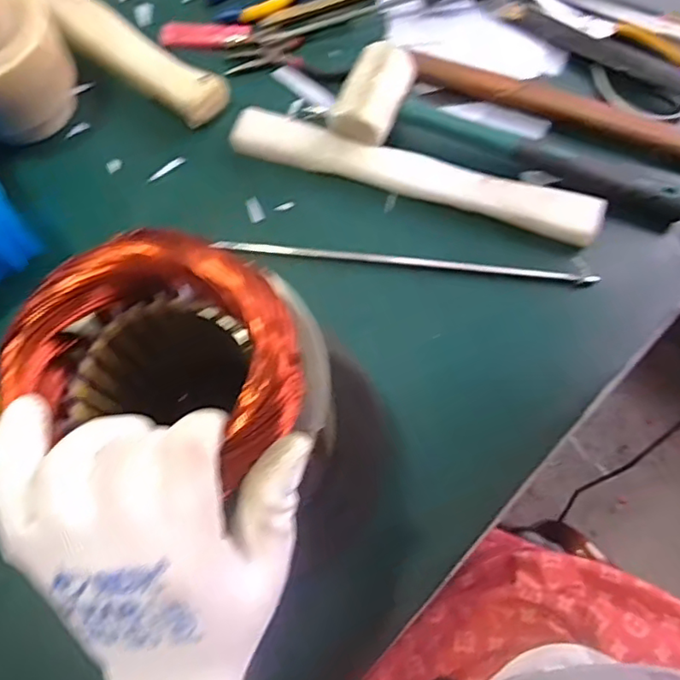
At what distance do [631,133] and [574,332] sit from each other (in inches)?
7.01

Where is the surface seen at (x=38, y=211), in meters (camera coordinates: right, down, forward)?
(-0.251, -0.107, 0.477)

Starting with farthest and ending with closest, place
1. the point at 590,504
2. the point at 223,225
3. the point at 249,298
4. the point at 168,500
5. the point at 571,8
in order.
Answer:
the point at 590,504
the point at 571,8
the point at 223,225
the point at 249,298
the point at 168,500

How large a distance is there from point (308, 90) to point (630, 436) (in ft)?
3.333

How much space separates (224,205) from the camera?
0.478m

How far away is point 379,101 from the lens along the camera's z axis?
0.455 m

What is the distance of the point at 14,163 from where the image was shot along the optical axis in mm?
504

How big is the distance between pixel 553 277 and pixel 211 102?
12.42 inches

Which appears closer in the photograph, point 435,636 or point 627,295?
point 627,295

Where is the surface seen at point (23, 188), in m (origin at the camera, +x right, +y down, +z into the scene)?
(-0.270, -0.129, 0.490)

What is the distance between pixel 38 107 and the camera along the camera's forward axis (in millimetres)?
487

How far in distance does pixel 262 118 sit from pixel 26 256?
0.220m

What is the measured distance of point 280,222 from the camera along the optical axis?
471mm

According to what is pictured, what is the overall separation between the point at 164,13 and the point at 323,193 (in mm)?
264

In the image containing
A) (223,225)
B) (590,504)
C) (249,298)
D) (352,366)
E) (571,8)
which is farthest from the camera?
(590,504)

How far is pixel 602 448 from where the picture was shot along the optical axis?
3.841 ft

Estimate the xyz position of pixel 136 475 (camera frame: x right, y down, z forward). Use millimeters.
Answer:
(-74, 49, 207)

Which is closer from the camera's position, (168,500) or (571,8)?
(168,500)

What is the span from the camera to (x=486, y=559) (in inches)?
20.38

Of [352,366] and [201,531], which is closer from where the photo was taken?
[201,531]

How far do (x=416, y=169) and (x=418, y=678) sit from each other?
0.419 m

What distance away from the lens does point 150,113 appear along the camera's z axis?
0.514 meters

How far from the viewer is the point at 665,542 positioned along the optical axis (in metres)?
1.109
